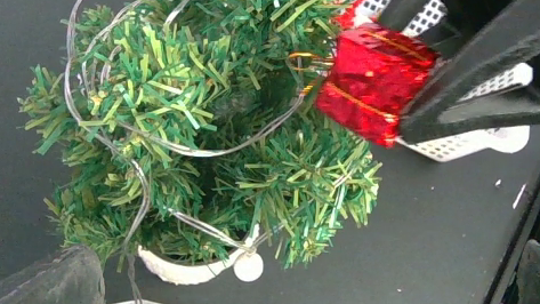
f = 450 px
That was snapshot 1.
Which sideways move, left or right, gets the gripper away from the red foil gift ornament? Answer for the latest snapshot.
Left.
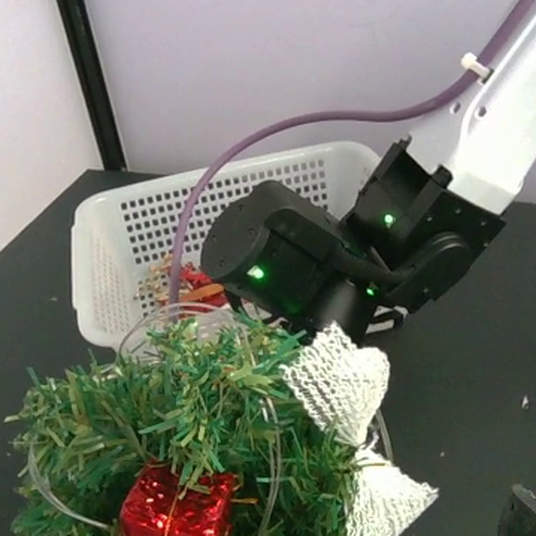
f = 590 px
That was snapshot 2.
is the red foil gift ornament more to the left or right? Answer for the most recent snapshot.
Left.
